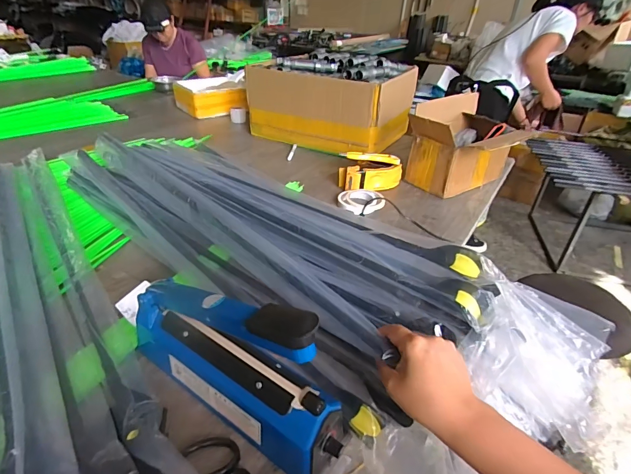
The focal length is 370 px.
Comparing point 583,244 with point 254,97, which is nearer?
point 254,97

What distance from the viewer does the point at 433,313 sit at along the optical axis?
18.00 inches

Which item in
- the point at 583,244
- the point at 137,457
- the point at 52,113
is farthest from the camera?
the point at 583,244

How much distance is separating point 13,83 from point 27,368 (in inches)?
86.32

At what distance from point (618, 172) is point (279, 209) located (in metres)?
1.640

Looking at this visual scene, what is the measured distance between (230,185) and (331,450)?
1.716 feet

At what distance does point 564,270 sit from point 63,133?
2068mm

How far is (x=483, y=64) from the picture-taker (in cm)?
162.2

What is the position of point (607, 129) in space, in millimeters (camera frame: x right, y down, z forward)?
(1585, -582, 2028)

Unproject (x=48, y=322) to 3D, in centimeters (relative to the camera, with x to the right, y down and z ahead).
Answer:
(-35.9, 11.6, 50.4)

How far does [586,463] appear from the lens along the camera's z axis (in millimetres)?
1074

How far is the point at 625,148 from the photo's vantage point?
190.6 centimetres

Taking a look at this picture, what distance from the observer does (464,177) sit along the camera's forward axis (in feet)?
2.985

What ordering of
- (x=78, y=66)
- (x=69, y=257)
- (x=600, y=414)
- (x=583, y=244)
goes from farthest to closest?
(x=78, y=66)
(x=583, y=244)
(x=600, y=414)
(x=69, y=257)

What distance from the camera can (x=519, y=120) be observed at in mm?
1882

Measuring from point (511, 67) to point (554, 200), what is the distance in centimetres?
85.7

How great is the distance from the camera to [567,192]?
6.742ft

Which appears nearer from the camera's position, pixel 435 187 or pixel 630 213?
pixel 435 187

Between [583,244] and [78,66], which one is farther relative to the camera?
[78,66]

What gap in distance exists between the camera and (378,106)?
1005 mm

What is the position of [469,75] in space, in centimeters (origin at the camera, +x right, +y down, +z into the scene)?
(68.6, -71.7, 166.3)

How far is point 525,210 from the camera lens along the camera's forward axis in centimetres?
209.0

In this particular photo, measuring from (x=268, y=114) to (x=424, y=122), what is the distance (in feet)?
1.711
